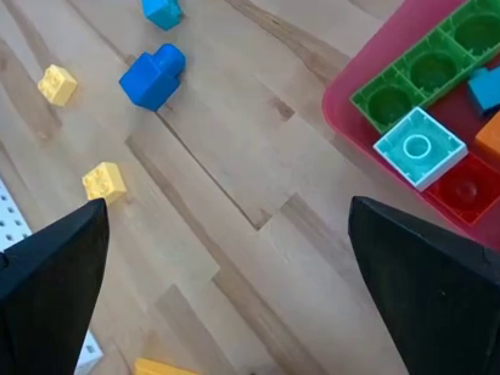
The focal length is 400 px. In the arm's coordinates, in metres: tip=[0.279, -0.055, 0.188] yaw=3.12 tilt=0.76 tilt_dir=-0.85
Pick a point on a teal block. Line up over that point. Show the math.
Teal block: pixel (419, 146)
Where the gripper would land: (368, 222)
Gap right in the image ≈ 0.038 m
Gap up in the image ≈ 0.040 m
Image right, in the arm's axes = (cos(yaw), sin(yaw)) = (cos(3.12), sin(3.12)) = (-1.000, 0.022)
Image up, in the arm's axes = (-sin(yaw), cos(yaw)) = (-0.022, -1.000)
Move = gap right * image right + gap up * image up = 0.038 * (-1.000, 0.022) + 0.040 * (-0.022, -1.000) = (-0.039, -0.039) m
Goal = tip + move = (0.279, -0.055) + (-0.039, -0.039) = (0.240, -0.094) m
Distance to move = sqrt((-0.039)^2 + (-0.039)^2) = 0.055 m
Lined up already (within 0.02 m)? 0.055 >= 0.02, so no
